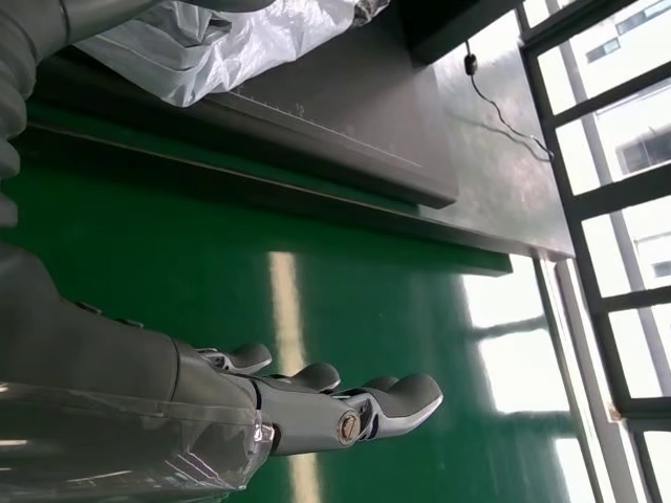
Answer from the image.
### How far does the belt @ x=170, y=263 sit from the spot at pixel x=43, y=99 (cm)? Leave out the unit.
13.3

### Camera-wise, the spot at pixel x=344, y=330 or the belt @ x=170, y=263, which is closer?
belt @ x=170, y=263

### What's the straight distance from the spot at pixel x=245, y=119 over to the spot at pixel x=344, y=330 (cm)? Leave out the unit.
22.1

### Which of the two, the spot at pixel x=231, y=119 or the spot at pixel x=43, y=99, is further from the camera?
spot at pixel x=231, y=119

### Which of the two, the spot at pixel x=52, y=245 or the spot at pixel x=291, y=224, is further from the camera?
spot at pixel x=291, y=224

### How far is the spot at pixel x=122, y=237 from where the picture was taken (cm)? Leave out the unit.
30.3

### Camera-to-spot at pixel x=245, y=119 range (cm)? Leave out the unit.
28.6

